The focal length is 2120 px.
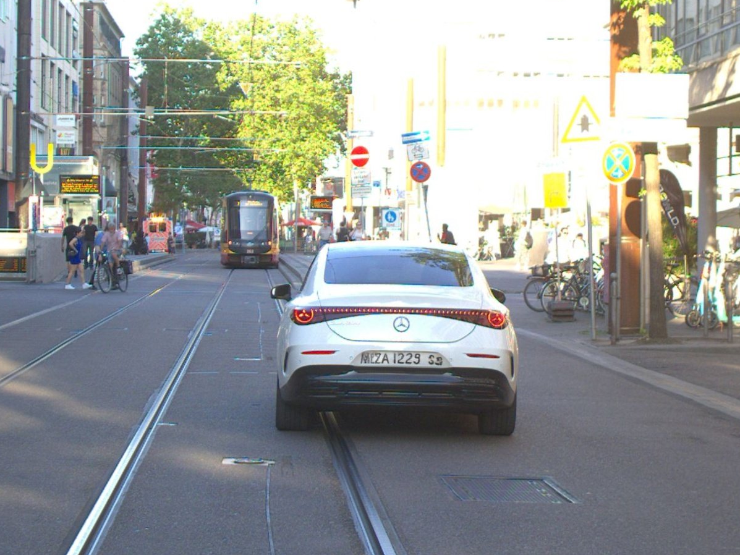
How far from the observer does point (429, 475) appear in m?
13.5

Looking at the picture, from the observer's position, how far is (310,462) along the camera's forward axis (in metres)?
14.2

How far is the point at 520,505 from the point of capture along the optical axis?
1210 centimetres

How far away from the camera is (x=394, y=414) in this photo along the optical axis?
49.4 feet

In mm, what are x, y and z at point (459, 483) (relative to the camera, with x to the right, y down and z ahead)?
(554, 1280, 13272)

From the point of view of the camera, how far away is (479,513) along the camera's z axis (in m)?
11.7

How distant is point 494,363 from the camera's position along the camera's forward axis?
14986mm

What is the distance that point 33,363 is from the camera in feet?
79.9

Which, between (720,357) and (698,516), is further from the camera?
(720,357)

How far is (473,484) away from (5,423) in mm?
4854

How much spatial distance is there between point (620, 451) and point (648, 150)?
1505 centimetres

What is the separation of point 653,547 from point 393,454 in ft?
14.1

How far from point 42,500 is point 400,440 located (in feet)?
14.5

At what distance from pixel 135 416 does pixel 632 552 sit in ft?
25.1

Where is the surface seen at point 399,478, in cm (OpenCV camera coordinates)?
(19, 126, 1342)

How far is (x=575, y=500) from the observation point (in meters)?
12.6

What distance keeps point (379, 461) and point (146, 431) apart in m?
2.34

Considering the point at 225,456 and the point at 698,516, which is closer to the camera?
the point at 698,516

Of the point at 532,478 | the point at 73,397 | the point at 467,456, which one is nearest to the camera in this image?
the point at 532,478

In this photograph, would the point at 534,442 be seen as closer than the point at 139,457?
No

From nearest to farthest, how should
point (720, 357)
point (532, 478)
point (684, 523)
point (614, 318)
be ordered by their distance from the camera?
point (684, 523), point (532, 478), point (720, 357), point (614, 318)

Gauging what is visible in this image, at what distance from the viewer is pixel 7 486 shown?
12.6 m

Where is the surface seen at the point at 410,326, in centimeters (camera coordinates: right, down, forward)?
(29, 34, 1495)
